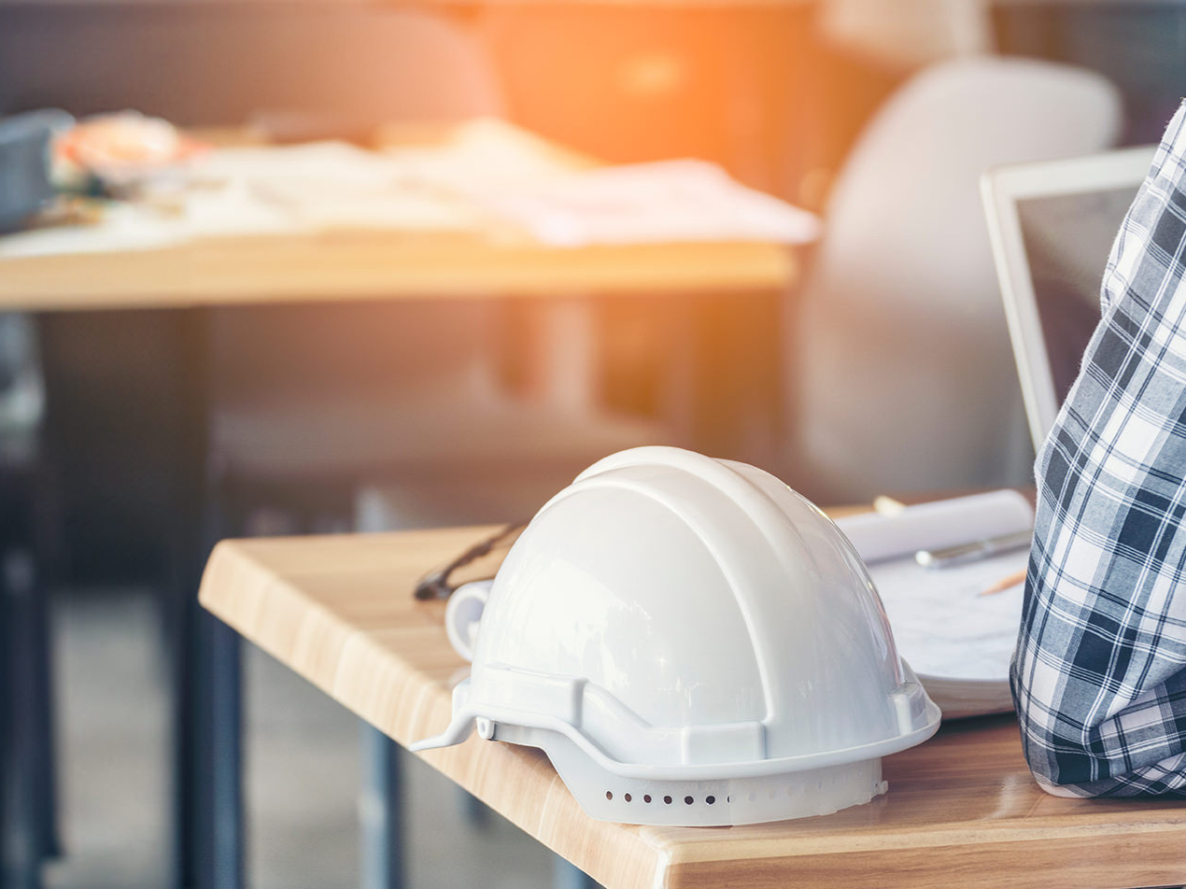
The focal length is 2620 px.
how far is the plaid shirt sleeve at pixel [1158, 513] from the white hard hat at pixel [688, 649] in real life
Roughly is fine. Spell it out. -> Twenty-four centimetres.
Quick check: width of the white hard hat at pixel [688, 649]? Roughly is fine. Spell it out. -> Twenty-four centimetres.
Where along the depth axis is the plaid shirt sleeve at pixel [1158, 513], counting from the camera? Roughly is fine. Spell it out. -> One hundred thirty centimetres.
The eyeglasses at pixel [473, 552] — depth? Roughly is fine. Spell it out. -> One hundred sixty-six centimetres.
